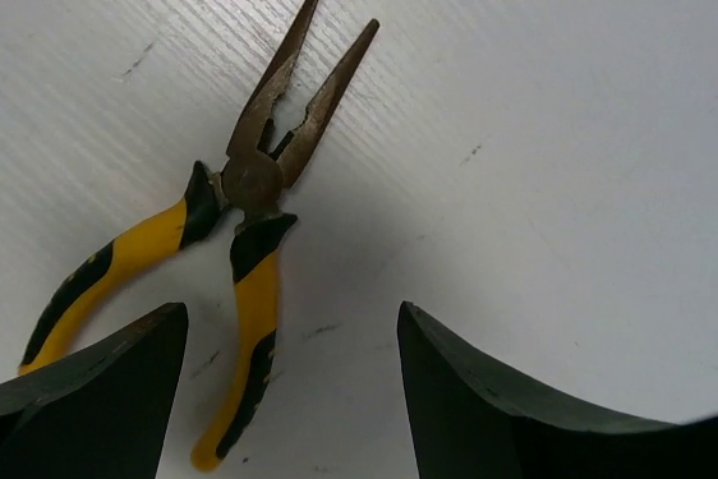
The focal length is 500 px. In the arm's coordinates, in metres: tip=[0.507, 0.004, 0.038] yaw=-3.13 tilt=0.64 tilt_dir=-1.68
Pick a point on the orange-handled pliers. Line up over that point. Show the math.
Orange-handled pliers: pixel (256, 173)
Spot straight below the gripper: (288, 290)
Gap right in the picture ≈ -0.010 m
Gap up in the picture ≈ 0.041 m
Picture right, in the arm's axes = (cos(yaw), sin(yaw)) = (cos(-3.13), sin(-3.13)) = (-1.000, -0.012)
Picture up, in the arm's axes = (-sin(yaw), cos(yaw)) = (0.012, -1.000)
Move = gap right * picture right + gap up * picture up = -0.010 * (-1.000, -0.012) + 0.041 * (0.012, -1.000) = (0.010, -0.041) m
Target = tip + move = (0.507, 0.004) + (0.010, -0.041) = (0.517, -0.037) m
Distance to move = sqrt(0.010^2 + (-0.041)^2) = 0.042 m
Lined up before moving (within 0.02 m)? 0.042 >= 0.02, so no
